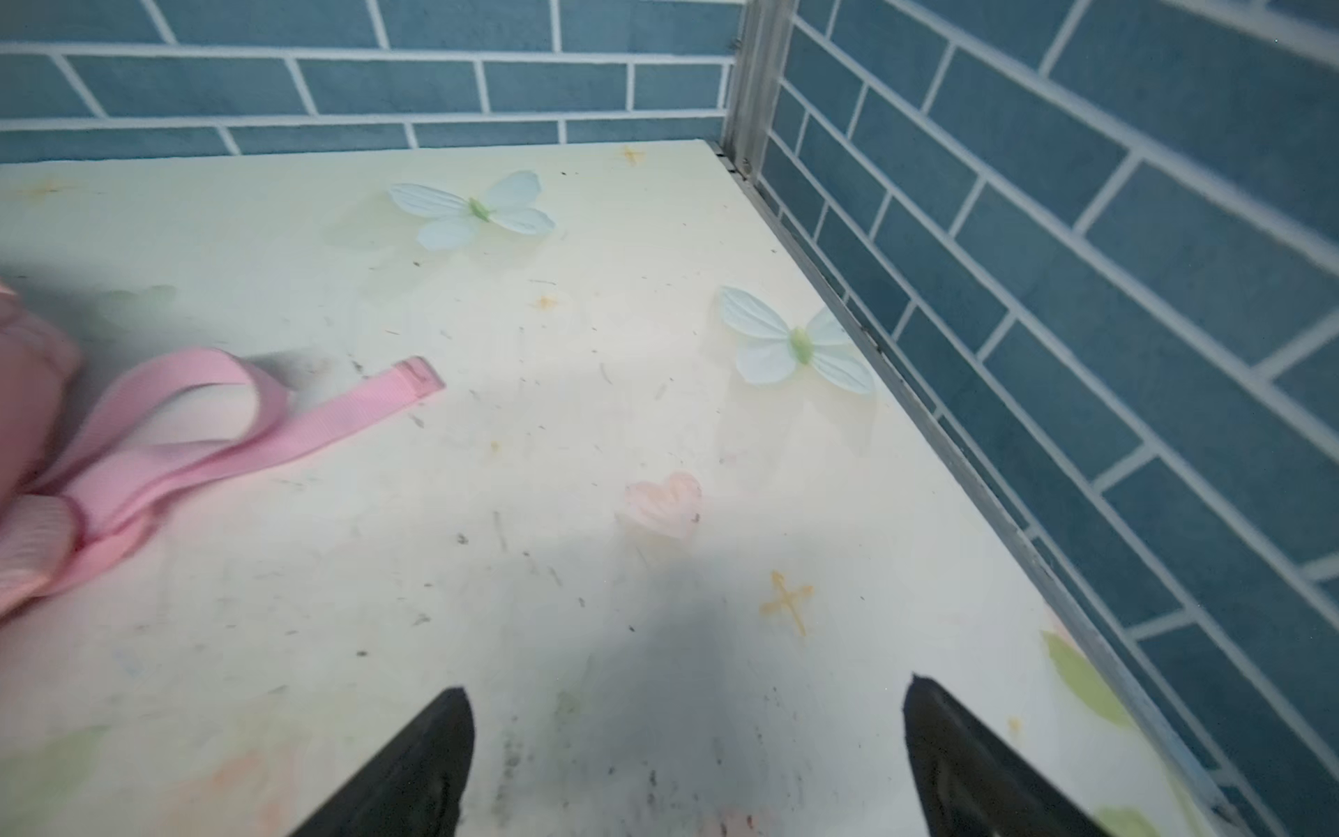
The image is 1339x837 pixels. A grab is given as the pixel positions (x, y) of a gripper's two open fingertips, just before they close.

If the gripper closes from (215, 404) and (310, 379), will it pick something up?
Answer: Yes

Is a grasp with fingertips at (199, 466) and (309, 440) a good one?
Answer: No

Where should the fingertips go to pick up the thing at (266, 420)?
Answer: [[220, 413], [307, 400]]

